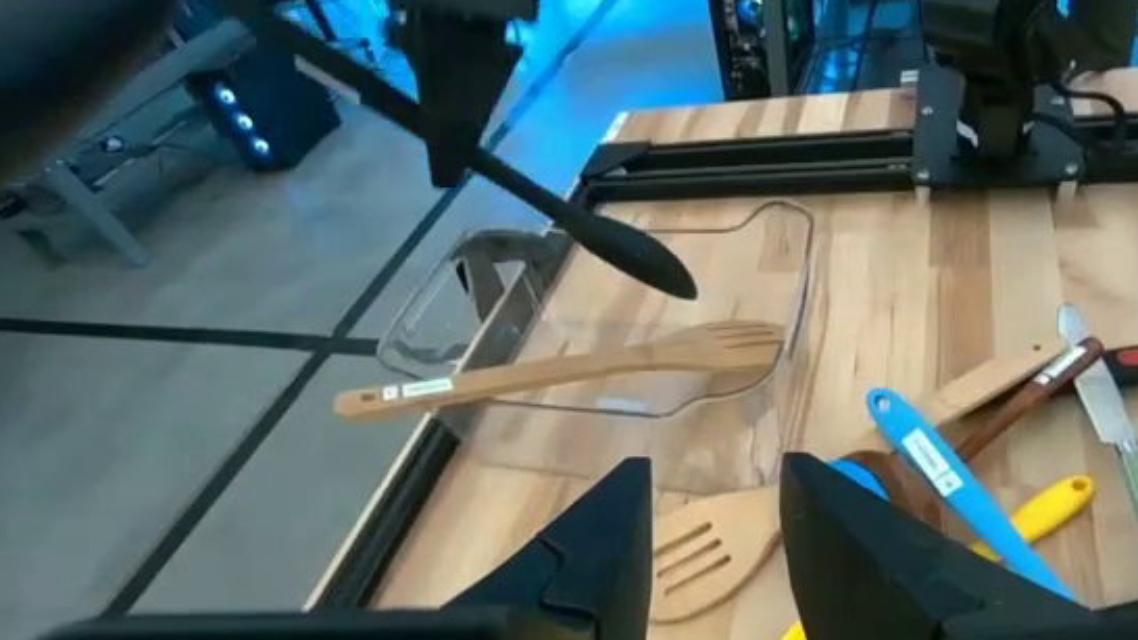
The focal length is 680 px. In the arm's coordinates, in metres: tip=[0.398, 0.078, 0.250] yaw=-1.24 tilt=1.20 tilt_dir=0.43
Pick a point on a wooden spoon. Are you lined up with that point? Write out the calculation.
Wooden spoon: at (563, 374)
Going straight down, the gripper lands: below the image
Offset right in the image ≈ -0.115 m
Offset up in the image ≈ 0.235 m
Image right, in the arm's axes = (cos(yaw), sin(yaw)) = (cos(-1.24), sin(-1.24)) = (0.325, -0.946)
Image up, in the arm's axes = (-sin(yaw), cos(yaw)) = (0.946, 0.325)
Move = offset right × image right + offset up × image up = -0.115 × (0.325, -0.946) + 0.235 × (0.946, 0.325) = (0.185, 0.185) m
Goal = tip + move = (0.398, 0.078) + (0.185, 0.185) = (0.583, 0.263) m
Length of the move = √(0.185² + 0.185²) = 0.262 m
Lined up (within 0.02 m)? 0.262 ≥ 0.02, so no
